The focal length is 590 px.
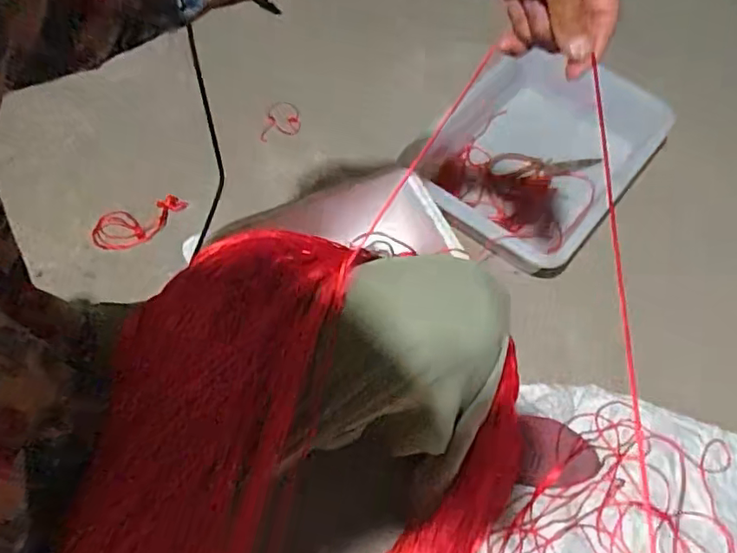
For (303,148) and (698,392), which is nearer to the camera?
(303,148)

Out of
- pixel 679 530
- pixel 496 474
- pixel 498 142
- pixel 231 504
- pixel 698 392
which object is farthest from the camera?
pixel 698 392

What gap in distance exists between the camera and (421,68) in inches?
40.12

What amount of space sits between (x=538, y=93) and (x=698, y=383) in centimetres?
82.6

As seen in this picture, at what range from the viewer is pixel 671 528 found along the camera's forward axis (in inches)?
29.58

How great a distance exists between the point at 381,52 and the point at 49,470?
2.844 ft

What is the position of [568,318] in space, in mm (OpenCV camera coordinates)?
(313, 66, 923)

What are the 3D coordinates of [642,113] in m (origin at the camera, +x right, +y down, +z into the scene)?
(0.479, -0.284, 1.032)

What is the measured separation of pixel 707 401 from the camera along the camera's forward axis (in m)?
1.353

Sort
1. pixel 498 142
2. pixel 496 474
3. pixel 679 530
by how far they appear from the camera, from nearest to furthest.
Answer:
1. pixel 496 474
2. pixel 679 530
3. pixel 498 142

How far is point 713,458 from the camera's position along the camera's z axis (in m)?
0.791

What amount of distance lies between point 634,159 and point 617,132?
0.205 feet

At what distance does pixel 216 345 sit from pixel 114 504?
11.4cm

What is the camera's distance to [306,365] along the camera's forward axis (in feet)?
1.246

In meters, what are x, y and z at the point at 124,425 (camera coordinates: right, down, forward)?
(-0.154, 0.094, 0.371)

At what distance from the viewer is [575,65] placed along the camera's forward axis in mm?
384

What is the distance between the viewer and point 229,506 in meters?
0.378

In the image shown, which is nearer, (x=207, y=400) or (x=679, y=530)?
(x=207, y=400)

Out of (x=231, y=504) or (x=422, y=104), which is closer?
(x=231, y=504)

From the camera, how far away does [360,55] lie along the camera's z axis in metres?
1.045

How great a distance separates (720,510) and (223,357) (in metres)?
0.721

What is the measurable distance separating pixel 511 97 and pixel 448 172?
0.549ft

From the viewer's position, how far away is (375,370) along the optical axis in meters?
0.386
